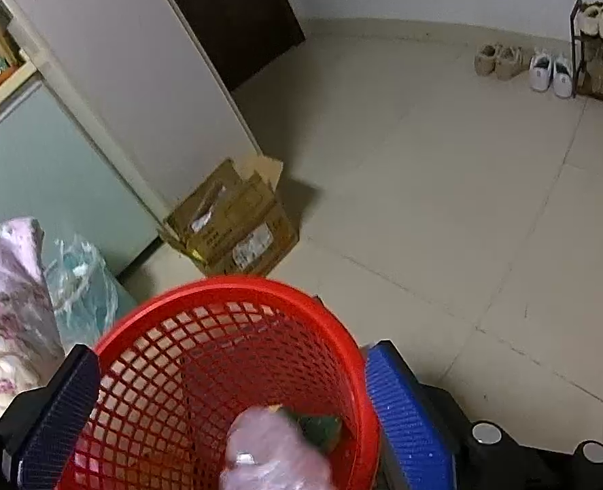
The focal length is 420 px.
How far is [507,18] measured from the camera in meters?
1.373

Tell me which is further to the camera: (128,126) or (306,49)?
(306,49)

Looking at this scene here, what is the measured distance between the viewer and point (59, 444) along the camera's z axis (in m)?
0.075

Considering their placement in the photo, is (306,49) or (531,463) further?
(306,49)

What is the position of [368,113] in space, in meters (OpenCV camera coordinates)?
(0.257, -0.484, 1.491)

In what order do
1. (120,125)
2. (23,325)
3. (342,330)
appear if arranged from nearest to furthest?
(342,330) < (23,325) < (120,125)

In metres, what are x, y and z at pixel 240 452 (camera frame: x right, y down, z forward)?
(-0.042, 0.162, 0.295)

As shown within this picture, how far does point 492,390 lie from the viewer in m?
0.755

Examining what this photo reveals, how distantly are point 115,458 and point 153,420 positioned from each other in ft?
0.145

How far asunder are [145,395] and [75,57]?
78.7 centimetres

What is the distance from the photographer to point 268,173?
107.1 cm

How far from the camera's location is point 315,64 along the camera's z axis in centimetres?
190.7

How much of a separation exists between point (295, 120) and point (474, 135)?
2.357ft

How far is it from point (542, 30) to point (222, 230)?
1.450 meters

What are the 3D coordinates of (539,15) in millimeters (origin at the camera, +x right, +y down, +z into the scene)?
(966, -863, 1254)

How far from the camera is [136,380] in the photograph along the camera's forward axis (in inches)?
10.67

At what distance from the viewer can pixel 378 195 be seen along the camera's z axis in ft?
3.968

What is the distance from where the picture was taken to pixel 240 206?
1035mm

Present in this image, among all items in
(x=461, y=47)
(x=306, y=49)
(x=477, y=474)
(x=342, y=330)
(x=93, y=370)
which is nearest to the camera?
(x=477, y=474)

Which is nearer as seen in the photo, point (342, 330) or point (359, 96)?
point (342, 330)

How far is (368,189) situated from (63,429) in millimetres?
1204

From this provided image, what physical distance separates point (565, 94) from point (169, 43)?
1265 mm

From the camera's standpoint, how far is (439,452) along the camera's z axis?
7.5cm
